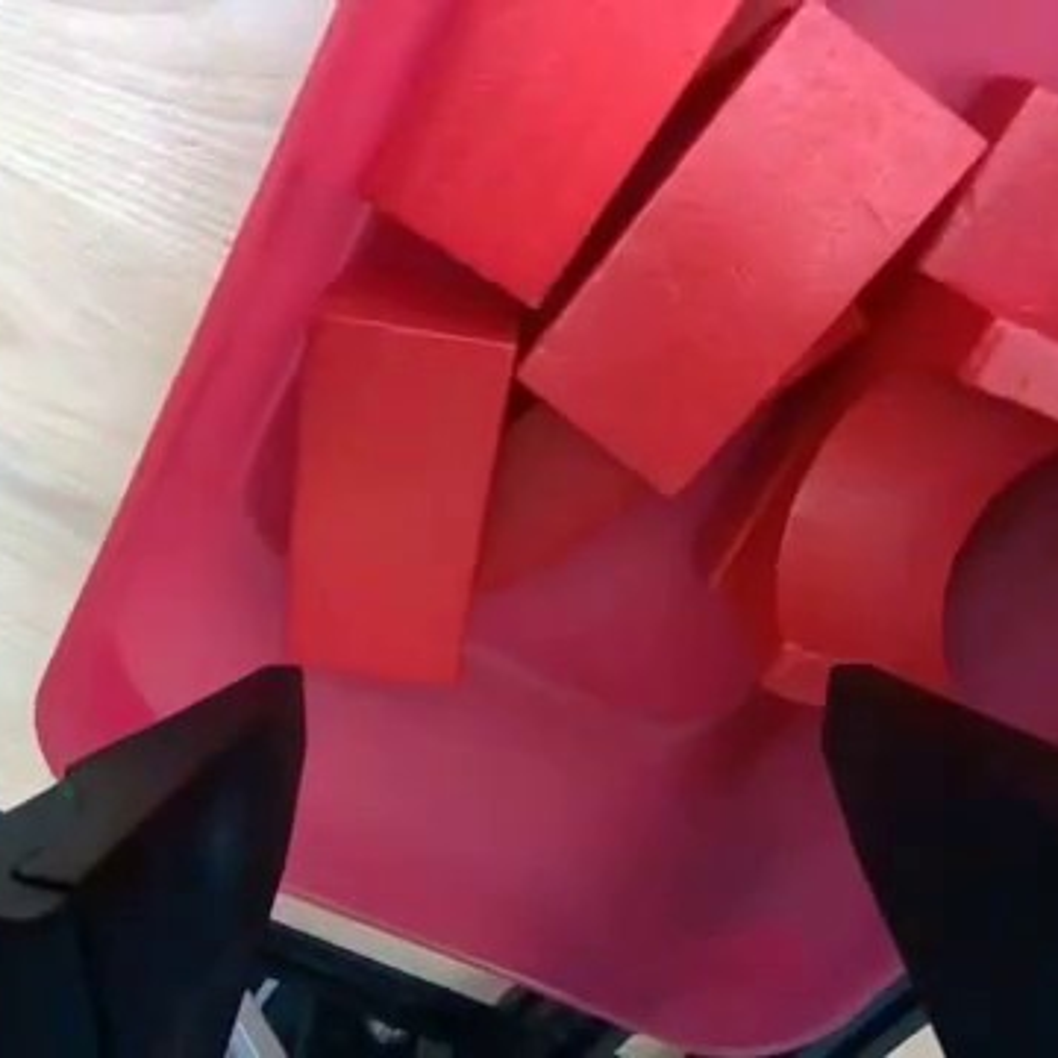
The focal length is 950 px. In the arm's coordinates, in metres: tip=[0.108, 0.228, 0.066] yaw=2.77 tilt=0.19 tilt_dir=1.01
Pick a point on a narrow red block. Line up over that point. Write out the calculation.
Narrow red block: at (1044, 371)
Going straight down, the gripper lands at: (556, 486)
Error right in the picture ≈ 0.059 m
Error up in the picture ≈ 0.030 m
Picture right, in the arm's axes = (cos(yaw), sin(yaw)) = (cos(2.77), sin(2.77)) = (-0.932, 0.363)
Picture up, in the arm's axes = (-sin(yaw), cos(yaw)) = (-0.363, -0.932)
Move = error right · picture right + error up · picture up = 0.059 · (-0.932, 0.363) + 0.030 · (-0.363, -0.932) = (-0.066, -0.007) m
Target = tip + move = (0.108, 0.228) + (-0.066, -0.007) = (0.042, 0.221) m
Distance to move = √((-0.066)² + (-0.007)²) = 0.066 m
Already lined up (within 0.02 m)? 0.066 ≥ 0.02, so no
